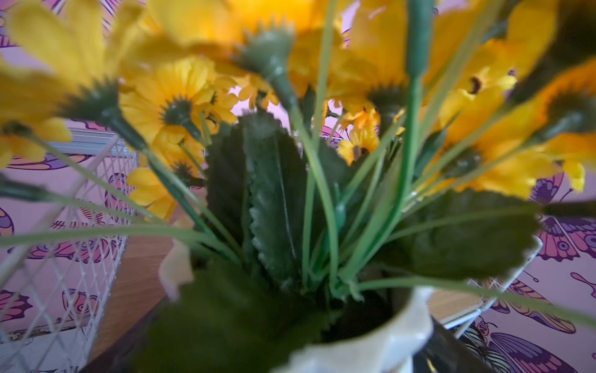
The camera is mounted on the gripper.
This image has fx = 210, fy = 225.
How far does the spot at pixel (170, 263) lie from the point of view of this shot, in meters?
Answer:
0.071
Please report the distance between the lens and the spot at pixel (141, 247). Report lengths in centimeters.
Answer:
15.2
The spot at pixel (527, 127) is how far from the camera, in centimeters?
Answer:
6.2
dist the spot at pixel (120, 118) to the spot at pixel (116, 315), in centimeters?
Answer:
10.6
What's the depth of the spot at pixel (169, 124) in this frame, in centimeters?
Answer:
9.5
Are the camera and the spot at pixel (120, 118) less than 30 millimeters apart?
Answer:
No.
